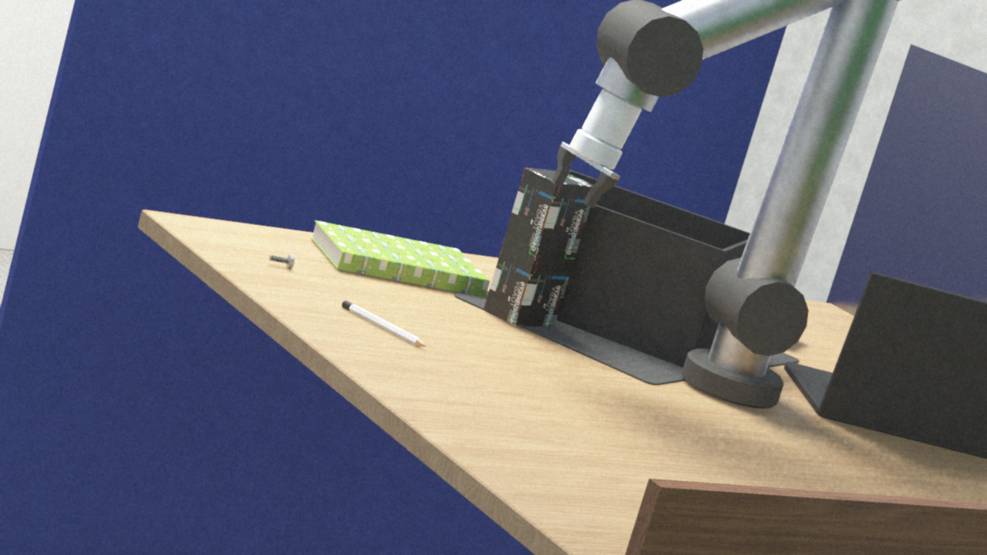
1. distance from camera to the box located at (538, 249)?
Approx. 3.00 m.
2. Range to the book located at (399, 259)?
Approx. 3.09 m.
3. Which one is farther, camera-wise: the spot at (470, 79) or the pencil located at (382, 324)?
The spot at (470, 79).
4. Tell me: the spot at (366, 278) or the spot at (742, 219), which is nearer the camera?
The spot at (366, 278).
